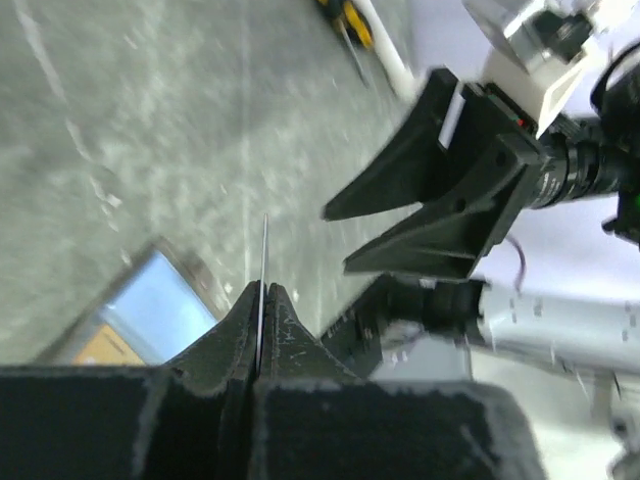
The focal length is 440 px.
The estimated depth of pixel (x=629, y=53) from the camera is 0.262 m.
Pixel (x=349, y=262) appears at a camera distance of 0.270 m.
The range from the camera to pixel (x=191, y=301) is 0.372 m.
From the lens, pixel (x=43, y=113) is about 0.278 m away.
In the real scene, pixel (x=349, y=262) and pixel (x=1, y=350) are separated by 0.229 m, point to point.
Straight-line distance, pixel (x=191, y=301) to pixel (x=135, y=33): 0.220 m.
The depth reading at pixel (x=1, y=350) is 0.265 m.
